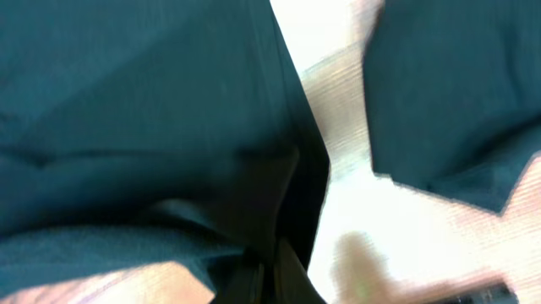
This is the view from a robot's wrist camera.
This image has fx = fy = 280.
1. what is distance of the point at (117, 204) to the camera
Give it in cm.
29 centimeters
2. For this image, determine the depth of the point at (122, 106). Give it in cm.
26 centimeters
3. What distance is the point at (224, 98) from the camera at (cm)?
25 centimeters
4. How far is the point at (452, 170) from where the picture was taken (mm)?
243 millimeters
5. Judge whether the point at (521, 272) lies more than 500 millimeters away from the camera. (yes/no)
No
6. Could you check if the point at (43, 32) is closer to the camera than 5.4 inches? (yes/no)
No
